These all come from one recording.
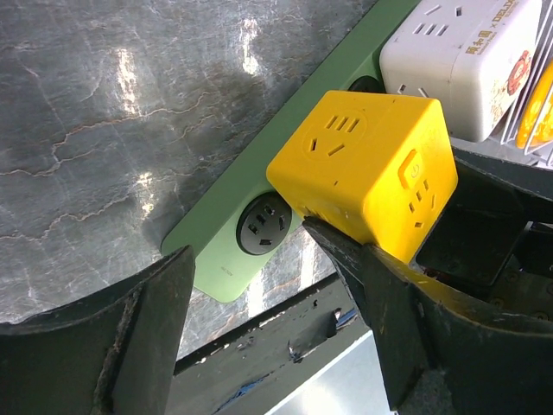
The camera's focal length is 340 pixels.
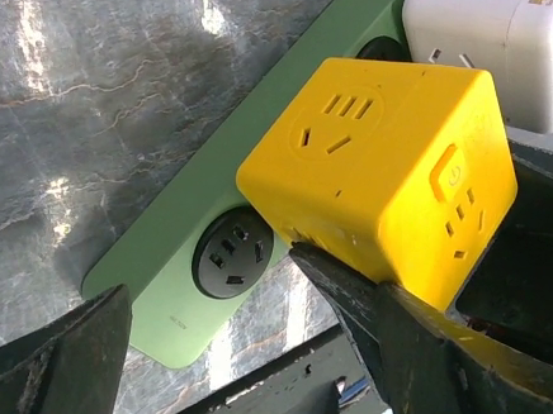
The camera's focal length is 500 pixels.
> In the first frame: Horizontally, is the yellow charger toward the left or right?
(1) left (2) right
2
